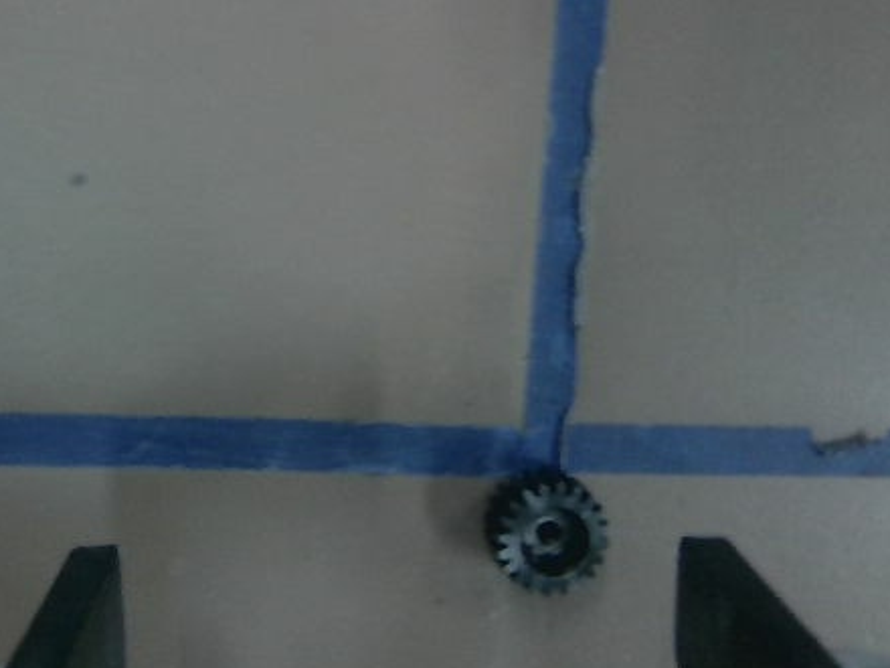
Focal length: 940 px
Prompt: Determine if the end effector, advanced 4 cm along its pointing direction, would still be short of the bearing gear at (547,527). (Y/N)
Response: N

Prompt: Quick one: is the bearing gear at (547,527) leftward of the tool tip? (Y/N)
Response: N

